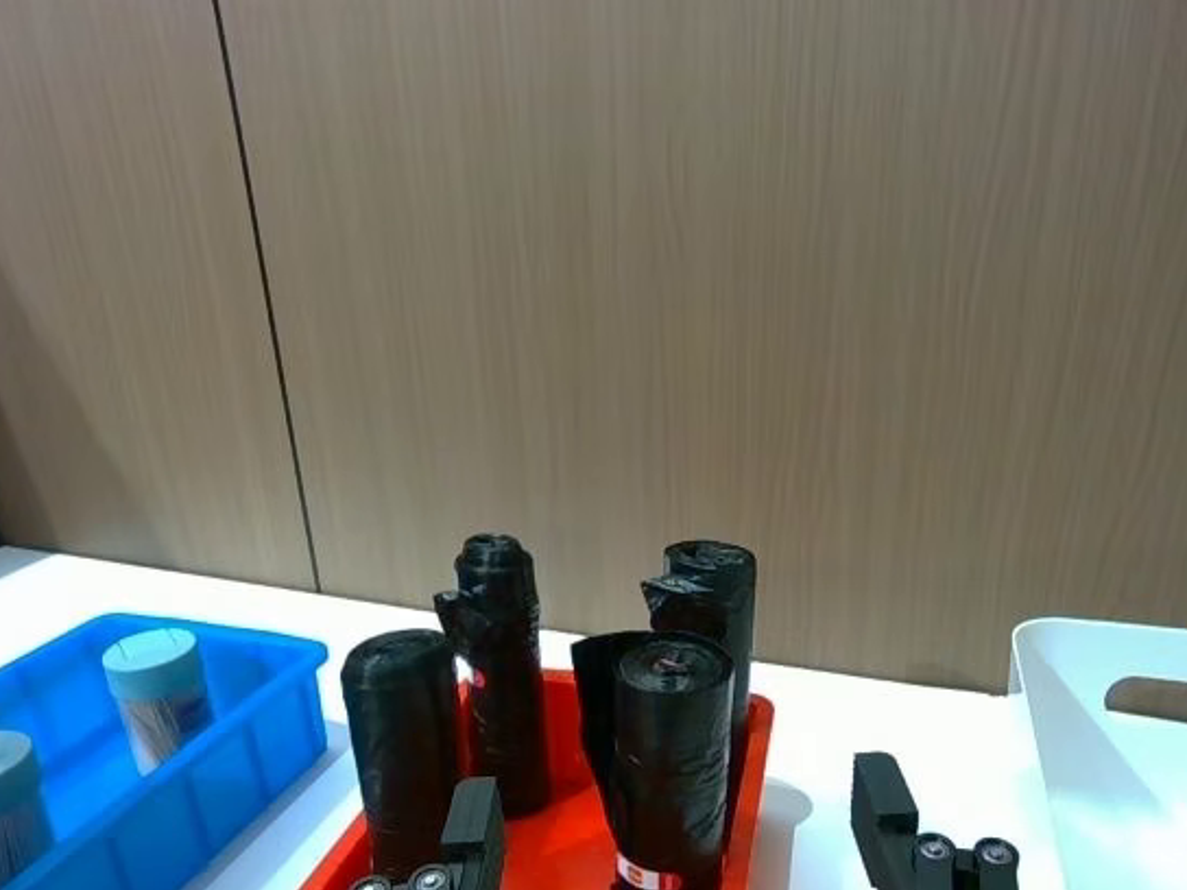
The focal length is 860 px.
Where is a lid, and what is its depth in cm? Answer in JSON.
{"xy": [149, 666], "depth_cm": 48.5}
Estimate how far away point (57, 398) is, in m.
0.778
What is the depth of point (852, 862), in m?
0.459
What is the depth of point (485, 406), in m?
0.650
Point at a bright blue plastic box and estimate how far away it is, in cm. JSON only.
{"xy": [134, 834], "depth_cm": 40.3}
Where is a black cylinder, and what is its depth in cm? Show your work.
Position in the image: (396, 677)
Edge pixels: (357, 760), (456, 749)
Size in the image = √((456 - 357)² + (760 - 749)²) = 100 px
Actual size ≈ 3.9 cm
Depth = focal length × actual size / size in the image = 860 × 3.9 / 100 = 33.5 cm
